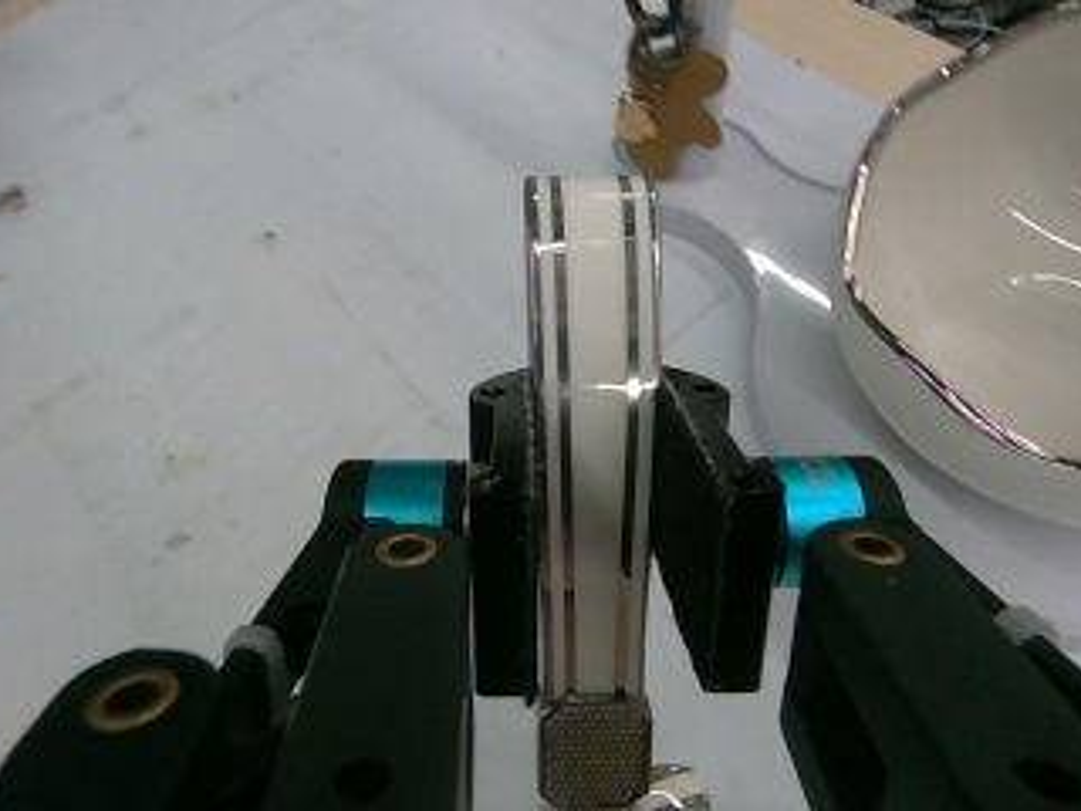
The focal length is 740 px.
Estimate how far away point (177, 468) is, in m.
0.276
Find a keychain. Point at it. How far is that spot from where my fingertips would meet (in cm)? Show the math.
Where the fingertips would meet: pixel (575, 459), depth ≈ 11.2 cm
Keychain: pixel (667, 123), depth ≈ 27.4 cm
Forward = object depth − fingertip depth = 27.4 − 11.2 = 16.2 cm
Right of the fingertips ≈ 4.8 cm
Down from the fingertips ≈ -11.4 cm
Total distance = √(forward² + right² + down²) = √(16.2² + 4.8² + (-11.4)²) = 20.4 cm
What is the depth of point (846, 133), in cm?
31.9
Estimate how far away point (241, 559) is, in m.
0.254
